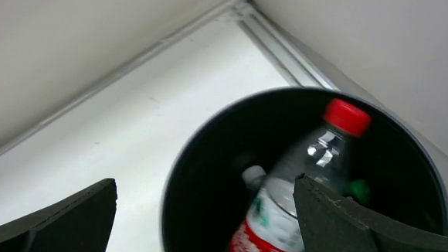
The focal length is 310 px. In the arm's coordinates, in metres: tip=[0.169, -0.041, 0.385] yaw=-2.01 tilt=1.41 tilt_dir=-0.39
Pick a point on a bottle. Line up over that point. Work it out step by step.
Bottle: pixel (266, 243)
Where the gripper would land: (267, 245)
Gap right in the image ≈ -0.001 m
Gap up in the image ≈ 0.000 m
Image right, in the arm's axes = (cos(yaw), sin(yaw)) = (cos(-2.01), sin(-2.01)) = (-0.425, -0.905)
Image up, in the arm's axes = (-sin(yaw), cos(yaw)) = (0.905, -0.425)
Move = gap right × image right + gap up × image up = -0.001 × (-0.425, -0.905) + 0.000 × (0.905, -0.425) = (0.000, 0.001) m
Goal = tip + move = (0.169, -0.041) + (0.000, 0.001) = (0.169, -0.040) m
Distance to move = √(0.000² + 0.001²) = 0.001 m
Lined up to begin with (within 0.02 m)? 0.001 < 0.02, so yes
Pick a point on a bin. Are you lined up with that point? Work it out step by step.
Bin: pixel (206, 195)
Where the gripper would land: (267, 245)
Gap right in the image ≈ -0.066 m
Gap up in the image ≈ 0.064 m
Image right, in the arm's axes = (cos(yaw), sin(yaw)) = (cos(-2.01), sin(-2.01)) = (-0.425, -0.905)
Image up, in the arm's axes = (-sin(yaw), cos(yaw)) = (0.905, -0.425)
Move = gap right × image right + gap up × image up = -0.066 × (-0.425, -0.905) + 0.064 × (0.905, -0.425) = (0.086, 0.033) m
Goal = tip + move = (0.169, -0.041) + (0.086, 0.033) = (0.255, -0.008) m
Distance to move = √(0.086² + 0.033²) = 0.092 m
Lined up (within 0.02 m)? 0.092 ≥ 0.02, so no
